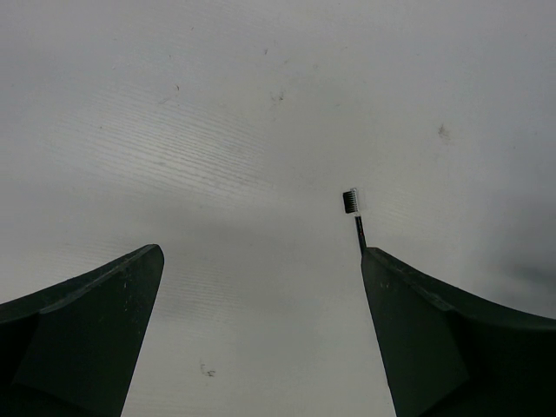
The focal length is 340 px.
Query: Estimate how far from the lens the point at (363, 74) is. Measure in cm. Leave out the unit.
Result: 34.3
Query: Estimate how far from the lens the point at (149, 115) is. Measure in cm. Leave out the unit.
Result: 29.0
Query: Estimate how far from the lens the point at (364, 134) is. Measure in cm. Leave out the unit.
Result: 34.9
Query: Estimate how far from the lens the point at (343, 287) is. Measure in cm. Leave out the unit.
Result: 35.7
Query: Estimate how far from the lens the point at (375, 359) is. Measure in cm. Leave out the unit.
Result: 37.6
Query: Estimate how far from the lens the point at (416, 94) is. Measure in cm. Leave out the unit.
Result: 36.2
